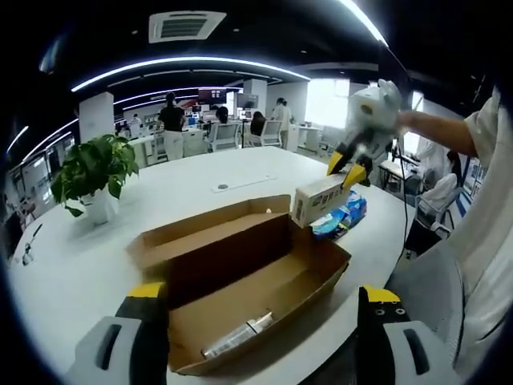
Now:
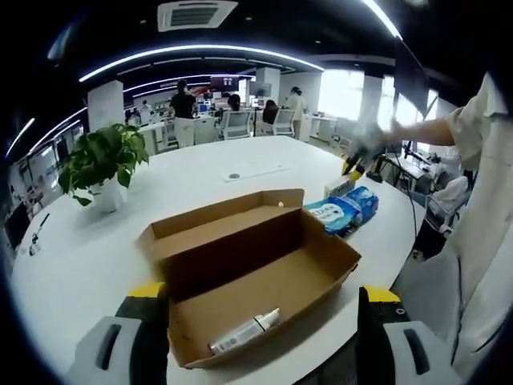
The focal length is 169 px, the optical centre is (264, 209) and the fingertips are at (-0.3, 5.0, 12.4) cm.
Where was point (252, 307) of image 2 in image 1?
[244, 312]
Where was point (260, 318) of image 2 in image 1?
[252, 323]
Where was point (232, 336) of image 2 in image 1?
[225, 342]
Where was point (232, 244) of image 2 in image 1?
[222, 249]
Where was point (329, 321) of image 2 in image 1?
[321, 324]
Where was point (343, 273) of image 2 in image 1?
[333, 273]
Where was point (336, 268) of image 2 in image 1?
[326, 269]
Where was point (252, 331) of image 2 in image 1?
[245, 336]
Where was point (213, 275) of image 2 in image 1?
[204, 282]
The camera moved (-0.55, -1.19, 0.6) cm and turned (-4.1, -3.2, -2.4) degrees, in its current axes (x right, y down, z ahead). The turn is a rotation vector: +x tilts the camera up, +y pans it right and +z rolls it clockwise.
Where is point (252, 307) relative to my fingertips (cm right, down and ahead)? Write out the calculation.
In image 1: (244, 312)
Lens distortion: too large to triangulate
Estimated depth ≈ 24.4 cm
Right of the camera ≈ -2.0 cm
Down from the camera ≈ 16.1 cm
From the fingertips = (right, down, depth) - fingertips = (-2.0, 16.1, 24.4) - (-0.3, 5.0, 12.4) = (-1.7, 11.1, 12.0) cm
Between the fingers? no
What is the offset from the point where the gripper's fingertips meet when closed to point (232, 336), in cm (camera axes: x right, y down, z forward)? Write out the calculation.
In image 1: (225, 342)
Lens distortion: large, but it has little effect on this depth
Corrected for the turn = (225, 342) rotated by (4.1, 3.2, 2.4) degrees = (232, 321)
Parallax in y = 321 - 336 = -15 px
Pixels from centre = 321 - 209 = 112 px
Depth = (focal length * move down - pixels from centre * move ahead) / parallax = (169 * (-1.19) - 112 * 0.6) / (-15) = (-201.11 - 67.2) / (-15) = -268.31 / (-15) = 17.9 cm
Right of the camera ≈ -4.4 cm
Down from the camera ≈ 17.3 cm
From the fingertips = (right, down, depth) - fingertips = (-4.4, 17.3, 17.9) - (-0.3, 5.0, 12.4) = (-4.1, 12.3, 5.5) cm
Between the fingers? no
